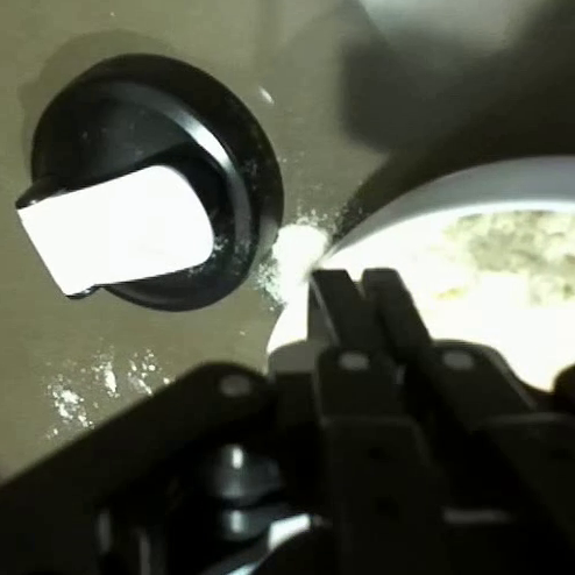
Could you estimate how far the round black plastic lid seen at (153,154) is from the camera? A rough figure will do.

11 inches

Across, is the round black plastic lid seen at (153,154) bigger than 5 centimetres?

yes

